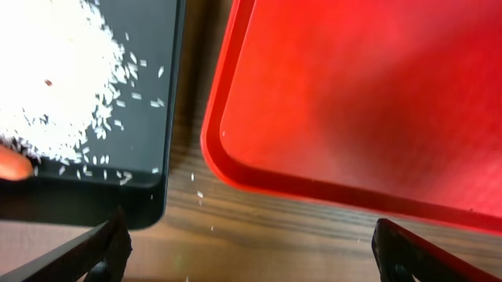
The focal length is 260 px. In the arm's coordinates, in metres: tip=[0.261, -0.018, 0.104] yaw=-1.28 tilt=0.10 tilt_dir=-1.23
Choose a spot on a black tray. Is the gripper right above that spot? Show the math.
Black tray: at (48, 199)
Spot straight below the gripper: (235, 120)
Gap right in the image: about -0.145 m
Gap up in the image: about -0.054 m
Image right, in the arm's axes = (cos(yaw), sin(yaw)) = (cos(-1.28), sin(-1.28)) = (0.287, -0.958)
Image up, in the arm's axes = (-sin(yaw), cos(yaw)) = (0.958, 0.287)
Move = gap right * image right + gap up * image up = -0.145 * (0.287, -0.958) + (-0.054) * (0.958, 0.287) = (-0.093, 0.123) m
Target = tip + move = (0.261, -0.018) + (-0.093, 0.123) = (0.168, 0.105) m
Length of the move = sqrt((-0.093)^2 + 0.123^2) = 0.154 m
Lined up (within 0.02 m)? 0.154 >= 0.02, so no
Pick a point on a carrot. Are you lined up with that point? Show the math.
Carrot: at (16, 169)
Spot straight below the gripper: (235, 120)
Gap right in the image: about -0.160 m
Gap up in the image: about -0.028 m
Image right, in the arm's axes = (cos(yaw), sin(yaw)) = (cos(-1.28), sin(-1.28)) = (0.287, -0.958)
Image up, in the arm's axes = (-sin(yaw), cos(yaw)) = (0.958, 0.287)
Move = gap right * image right + gap up * image up = -0.160 * (0.287, -0.958) + (-0.028) * (0.958, 0.287) = (-0.073, 0.145) m
Target = tip + move = (0.261, -0.018) + (-0.073, 0.145) = (0.188, 0.127) m
Length of the move = sqrt((-0.073)^2 + 0.145^2) = 0.162 m
Lined up (within 0.02 m)? 0.162 >= 0.02, so no
